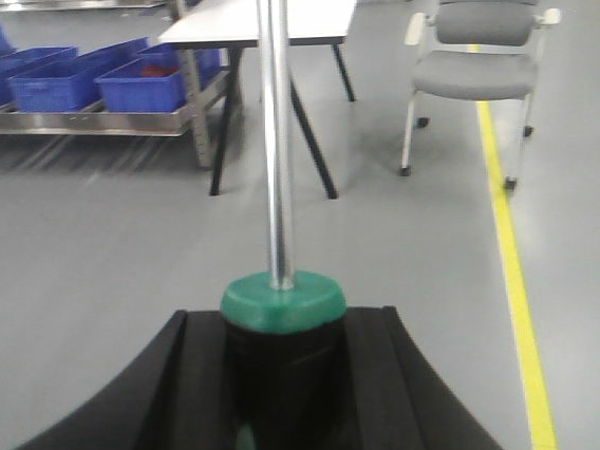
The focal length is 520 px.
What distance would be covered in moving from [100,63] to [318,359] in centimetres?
274.3

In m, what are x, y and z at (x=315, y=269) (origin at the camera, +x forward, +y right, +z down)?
(1.873, 0.054, 0.161)

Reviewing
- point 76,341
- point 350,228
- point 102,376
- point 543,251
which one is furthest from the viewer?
point 350,228

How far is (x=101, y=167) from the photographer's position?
8.640ft

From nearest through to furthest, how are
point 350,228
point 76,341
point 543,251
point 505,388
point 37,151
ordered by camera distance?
point 505,388 < point 76,341 < point 543,251 < point 350,228 < point 37,151

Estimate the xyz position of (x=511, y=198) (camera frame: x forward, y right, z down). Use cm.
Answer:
(214.8, 85.6, -11.0)

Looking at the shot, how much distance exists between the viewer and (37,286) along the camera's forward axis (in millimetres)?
1928

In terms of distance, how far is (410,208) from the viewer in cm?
213.5

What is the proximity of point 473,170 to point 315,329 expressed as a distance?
2375mm

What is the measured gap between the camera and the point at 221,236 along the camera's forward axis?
209.2 cm

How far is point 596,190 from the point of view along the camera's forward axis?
2144 millimetres

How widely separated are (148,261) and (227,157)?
0.797 meters

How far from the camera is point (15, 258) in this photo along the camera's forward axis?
2.082m

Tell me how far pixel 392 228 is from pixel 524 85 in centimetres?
72.7

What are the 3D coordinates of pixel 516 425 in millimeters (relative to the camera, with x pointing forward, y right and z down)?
(1359, 545, 506)

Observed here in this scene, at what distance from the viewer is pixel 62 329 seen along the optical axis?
1.748m

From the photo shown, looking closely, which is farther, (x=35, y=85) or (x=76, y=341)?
(x=35, y=85)

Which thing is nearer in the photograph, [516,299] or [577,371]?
[577,371]

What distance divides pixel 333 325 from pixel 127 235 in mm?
2175

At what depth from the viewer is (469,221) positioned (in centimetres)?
204.2

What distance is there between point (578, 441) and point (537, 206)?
3.320 ft

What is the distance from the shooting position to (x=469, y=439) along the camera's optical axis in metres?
0.073
